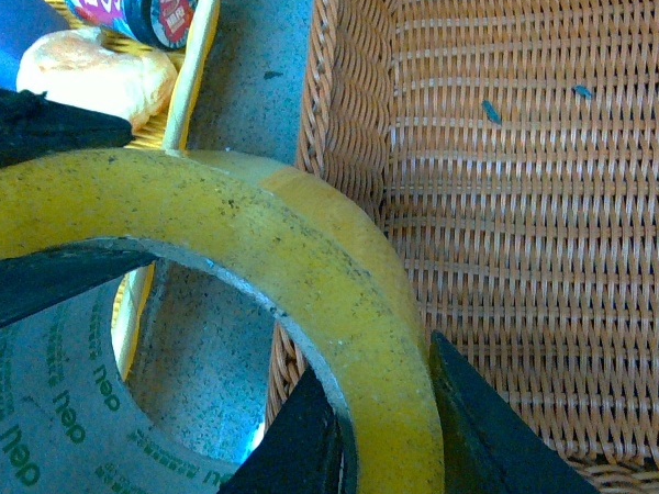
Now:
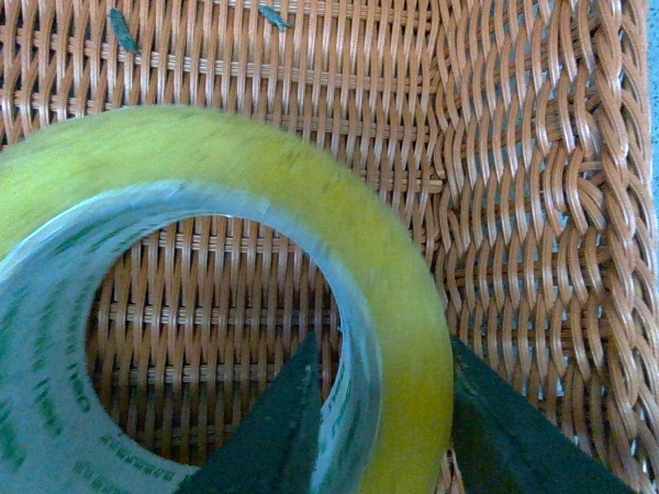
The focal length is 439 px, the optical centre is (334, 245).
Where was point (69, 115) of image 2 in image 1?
[464, 161]
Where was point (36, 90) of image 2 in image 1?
[445, 149]
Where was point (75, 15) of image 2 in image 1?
[462, 107]
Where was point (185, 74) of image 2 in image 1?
[527, 131]
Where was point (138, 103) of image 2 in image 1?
[501, 151]
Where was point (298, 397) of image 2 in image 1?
on the gripper
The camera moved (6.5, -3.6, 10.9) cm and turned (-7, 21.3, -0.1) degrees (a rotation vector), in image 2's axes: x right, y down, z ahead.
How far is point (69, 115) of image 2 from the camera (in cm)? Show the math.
Match in image 1: (464, 161)
Lens distortion: small
With the camera's turn undone = (464, 161) rotated by (7, -21.3, 0.1) degrees = (298, 108)
Shift in x = 298 − 69 = 229 px
Pixels from centre = 298 − 334 = -36 px
Depth = (focal length × move right − pixels from centre × move ahead) ÷ shift = (439 × 6.5 − (-36) × 10.9) ÷ 229 = (2853.5 − (-392.4)) ÷ 229 = 3245.9 ÷ 229 = 14.2 cm
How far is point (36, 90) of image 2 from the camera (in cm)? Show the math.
Match in image 1: (445, 149)
Lens distortion: small
With the camera's turn undone = (445, 149) rotated by (7, -21.3, 0.1) degrees = (280, 93)
Shift in x = 280 − 36 = 244 px
Pixels from centre = 280 − 334 = -54 px
Depth = (focal length × move right − pixels from centre × move ahead) ÷ shift = (439 × 6.5 − (-54) × 10.9) ÷ 244 = (2853.5 − (-588.6)) ÷ 244 = 3442.1 ÷ 244 = 14.1 cm
